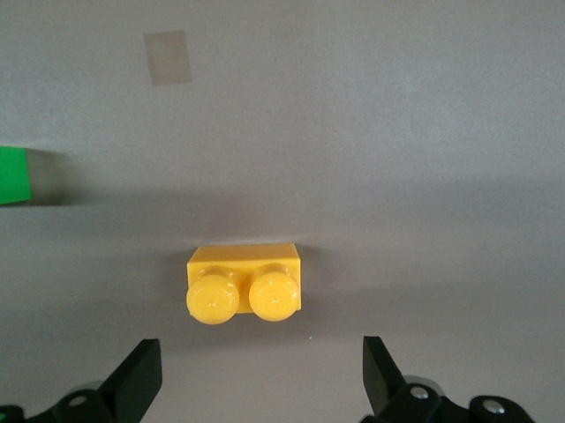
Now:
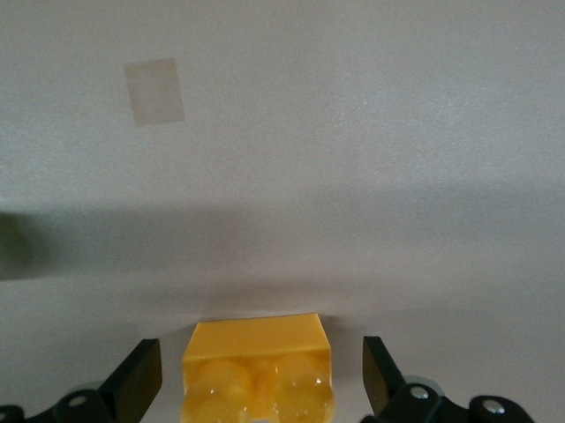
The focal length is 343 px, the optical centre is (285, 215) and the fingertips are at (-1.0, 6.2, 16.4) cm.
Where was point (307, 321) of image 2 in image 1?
[285, 247]
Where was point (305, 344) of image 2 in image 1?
[281, 258]
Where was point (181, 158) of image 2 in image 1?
[188, 113]
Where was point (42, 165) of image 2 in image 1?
[77, 114]
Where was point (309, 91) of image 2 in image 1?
[293, 62]
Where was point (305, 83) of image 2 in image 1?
[289, 55]
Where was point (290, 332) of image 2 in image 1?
[270, 252]
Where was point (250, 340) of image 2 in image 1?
[239, 256]
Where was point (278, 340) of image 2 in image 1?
[261, 256]
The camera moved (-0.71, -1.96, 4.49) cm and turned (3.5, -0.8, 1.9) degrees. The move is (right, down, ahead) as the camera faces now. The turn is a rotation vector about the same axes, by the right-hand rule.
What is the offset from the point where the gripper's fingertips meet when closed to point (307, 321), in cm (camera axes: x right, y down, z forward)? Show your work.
Same point in image 1: (285, 247)
Lens distortion: small
Corrected for the turn = (285, 247) rotated by (-3.5, 0.8, -1.9) degrees = (291, 268)
Shift in y = 268 - 321 = -53 px
Pixels from centre = 268 - 215 = 53 px
Depth = (focal length * move down - pixels from centre * move ahead) / shift = (343 * (-1.96) - 53 * 4.49) / (-53) = (-672.28 - 237.97) / (-53) = -910.25 / (-53) = 17.2 cm
Right of the camera = (x - centre x) * depth / focal length = (307 - 285) * 17.2 / 343 = 1.1 cm
Down from the camera = (y - centre y) * depth / focal length = (321 - 215) * 17.2 / 343 = 5.3 cm
From the fingertips = (right, down, depth) - fingertips = (1.1, 5.3, 17.2) - (-1.0, 6.2, 16.4) = (2.1, -0.9, 0.8) cm
Between the fingers? maybe
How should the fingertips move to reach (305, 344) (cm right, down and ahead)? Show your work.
Same point in image 1: (281, 258)
Lens distortion: small
Corrected for the turn = (281, 258) rotated by (-3.5, 0.8, -1.9) degrees = (288, 279)
Shift in y = 279 - 344 = -65 px
Pixels from centre = 279 - 215 = 64 px
Depth = (focal length * move down - pixels from centre * move ahead) / shift = (343 * (-1.96) - 64 * 4.49) / (-65) = (-672.28 - 287.36) / (-65) = -959.64 / (-65) = 14.8 cm
Right of the camera = (x - centre x) * depth / focal length = (305 - 285) * 14.8 / 343 = 0.9 cm
Down from the camera = (y - centre y) * depth / focal length = (344 - 215) * 14.8 / 343 = 5.6 cm
From the fingertips = (right, down, depth) - fingertips = (0.9, 5.6, 14.8) - (-1.0, 6.2, 16.4) = (1.9, -0.6, -1.6) cm
Between the fingers? yes
